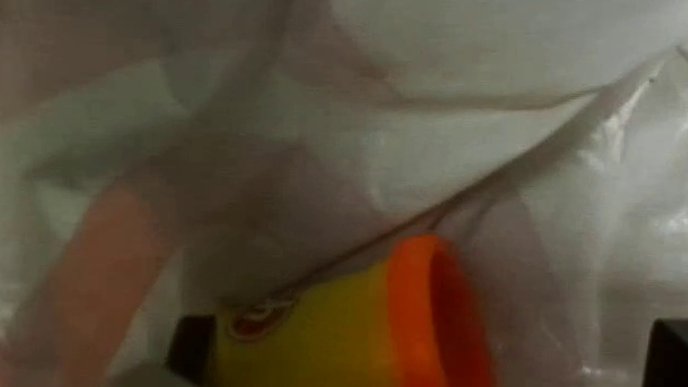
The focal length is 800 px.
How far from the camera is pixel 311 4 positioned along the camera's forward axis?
0.165 m

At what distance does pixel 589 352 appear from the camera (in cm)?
18.9

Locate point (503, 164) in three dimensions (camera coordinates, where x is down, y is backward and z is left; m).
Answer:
(-0.006, -0.173, -0.033)

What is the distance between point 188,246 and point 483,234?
0.068 m

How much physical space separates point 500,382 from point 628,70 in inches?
3.08

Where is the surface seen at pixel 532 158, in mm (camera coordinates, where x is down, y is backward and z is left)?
(-7, -175, -40)

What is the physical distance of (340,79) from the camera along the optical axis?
0.557 feet

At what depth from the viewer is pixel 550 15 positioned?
15.7 centimetres

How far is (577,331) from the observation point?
0.187 meters

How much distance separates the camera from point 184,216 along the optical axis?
18.1cm

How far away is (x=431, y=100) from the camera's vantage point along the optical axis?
0.553 feet

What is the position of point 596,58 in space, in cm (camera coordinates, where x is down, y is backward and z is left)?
(-2.6, -15.9, -4.8)

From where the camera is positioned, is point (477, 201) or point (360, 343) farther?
point (477, 201)

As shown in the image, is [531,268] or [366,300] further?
[531,268]

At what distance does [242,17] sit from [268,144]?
1.11 inches

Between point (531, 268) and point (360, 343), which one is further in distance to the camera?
point (531, 268)

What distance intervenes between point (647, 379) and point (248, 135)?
0.098 meters

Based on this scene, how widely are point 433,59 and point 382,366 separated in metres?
0.063

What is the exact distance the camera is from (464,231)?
18.2 centimetres

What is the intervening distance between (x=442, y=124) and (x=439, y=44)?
0.017 metres

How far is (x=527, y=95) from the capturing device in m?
0.165
